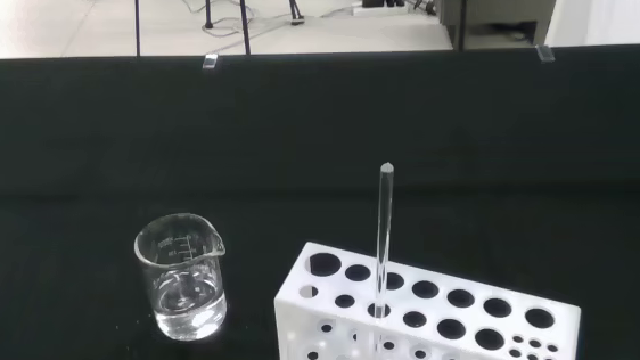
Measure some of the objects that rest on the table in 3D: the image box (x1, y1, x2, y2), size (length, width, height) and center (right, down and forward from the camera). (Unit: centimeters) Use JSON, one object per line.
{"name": "glass beaker", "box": [134, 213, 227, 341], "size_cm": [6.9, 6.8, 9.8], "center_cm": [-12.0, 8.9, 62.7]}

